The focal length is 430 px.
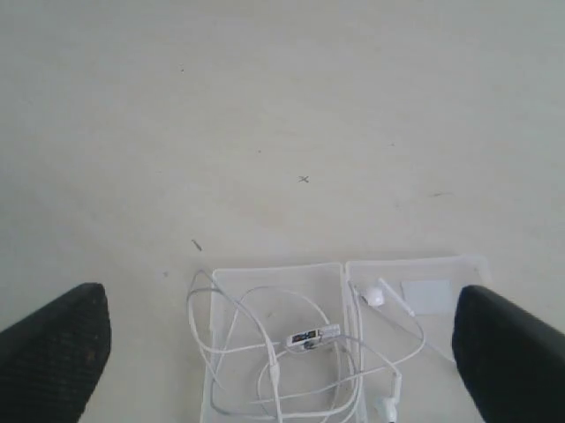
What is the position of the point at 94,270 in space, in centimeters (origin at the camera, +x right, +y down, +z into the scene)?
(-15.0, 6.0, 35.0)

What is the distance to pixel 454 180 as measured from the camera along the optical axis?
0.350 meters

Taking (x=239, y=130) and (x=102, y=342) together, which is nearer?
(x=102, y=342)

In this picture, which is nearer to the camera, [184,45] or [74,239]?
[74,239]

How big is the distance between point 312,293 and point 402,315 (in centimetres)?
6.1

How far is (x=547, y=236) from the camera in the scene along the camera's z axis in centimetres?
30.9

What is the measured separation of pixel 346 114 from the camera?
0.414 meters

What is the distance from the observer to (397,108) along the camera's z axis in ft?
1.338

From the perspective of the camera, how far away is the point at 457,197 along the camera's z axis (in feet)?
1.113

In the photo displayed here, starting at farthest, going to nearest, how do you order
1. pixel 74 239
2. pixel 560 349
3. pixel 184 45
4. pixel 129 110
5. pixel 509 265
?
pixel 184 45
pixel 129 110
pixel 74 239
pixel 509 265
pixel 560 349

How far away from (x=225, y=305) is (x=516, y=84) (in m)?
0.327

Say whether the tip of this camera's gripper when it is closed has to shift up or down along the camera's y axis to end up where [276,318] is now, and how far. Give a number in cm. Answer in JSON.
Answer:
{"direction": "down", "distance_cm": 5.4}

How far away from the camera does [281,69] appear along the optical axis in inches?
18.56

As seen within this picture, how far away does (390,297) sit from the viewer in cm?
29.9

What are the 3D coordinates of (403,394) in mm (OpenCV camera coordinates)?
(73, 120, 264)

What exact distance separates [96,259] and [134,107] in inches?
7.22

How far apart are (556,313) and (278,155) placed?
23.9 centimetres

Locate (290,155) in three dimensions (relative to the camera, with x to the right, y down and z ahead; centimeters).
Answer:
(0.9, -3.5, 39.3)

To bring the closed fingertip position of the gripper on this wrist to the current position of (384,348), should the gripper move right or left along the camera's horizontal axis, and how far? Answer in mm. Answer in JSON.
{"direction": "right", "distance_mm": 67}

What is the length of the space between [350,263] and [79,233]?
231mm

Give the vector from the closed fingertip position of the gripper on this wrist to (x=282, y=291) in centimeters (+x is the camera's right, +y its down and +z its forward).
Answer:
(0.1, 3.8, 19.2)

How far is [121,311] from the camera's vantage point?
324 millimetres

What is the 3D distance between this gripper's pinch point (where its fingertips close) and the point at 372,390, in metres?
0.180

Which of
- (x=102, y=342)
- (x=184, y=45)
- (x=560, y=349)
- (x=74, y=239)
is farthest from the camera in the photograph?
(x=184, y=45)

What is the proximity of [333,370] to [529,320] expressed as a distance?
20.0 cm

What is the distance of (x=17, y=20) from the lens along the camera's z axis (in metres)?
0.616

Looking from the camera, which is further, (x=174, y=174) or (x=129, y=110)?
(x=129, y=110)
